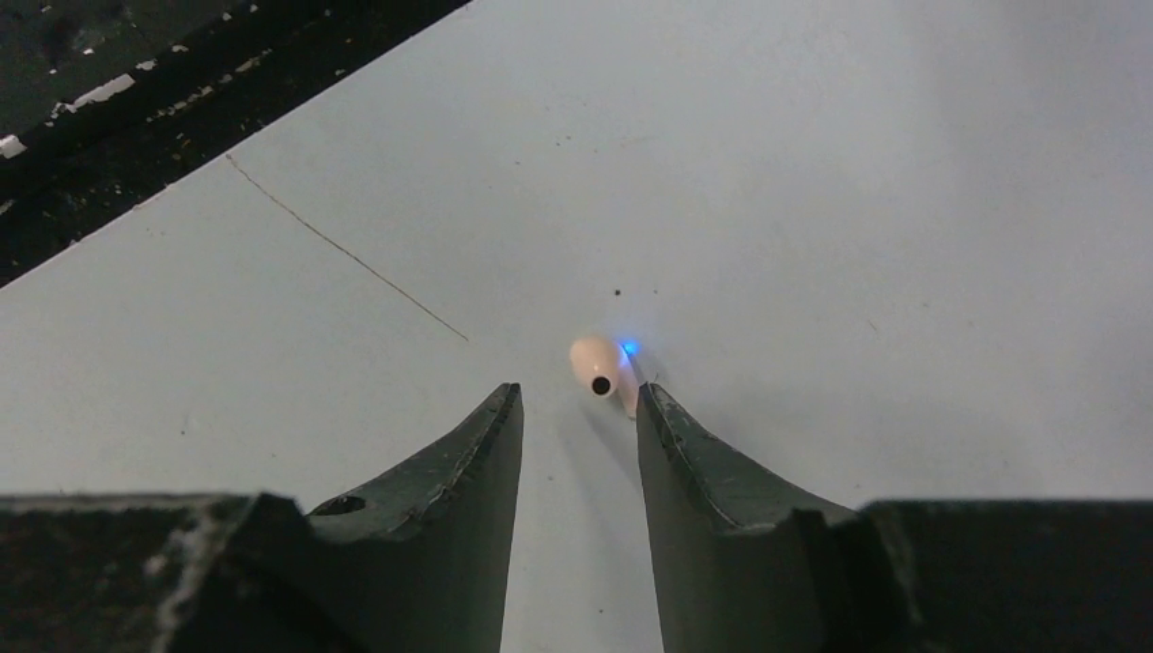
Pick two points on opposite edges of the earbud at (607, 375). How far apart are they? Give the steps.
True size ≈ 1.6 cm
Endpoints: (594, 395), (624, 349)
Size in pixels = √((624 − 594)² + (395 − 349)²) = 55 px
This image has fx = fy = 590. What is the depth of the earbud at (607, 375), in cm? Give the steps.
Depth = focal length × true size ÷ size in pixels = 590 × 1.6 ÷ 55 = 17.2 cm
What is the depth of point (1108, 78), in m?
0.182
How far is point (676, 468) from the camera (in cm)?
9.1
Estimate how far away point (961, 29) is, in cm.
17.0
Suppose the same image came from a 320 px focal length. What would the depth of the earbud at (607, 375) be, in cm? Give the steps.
Depth = focal length × true size ÷ size in pixels = 320 × 1.6 ÷ 55 = 9.3 cm
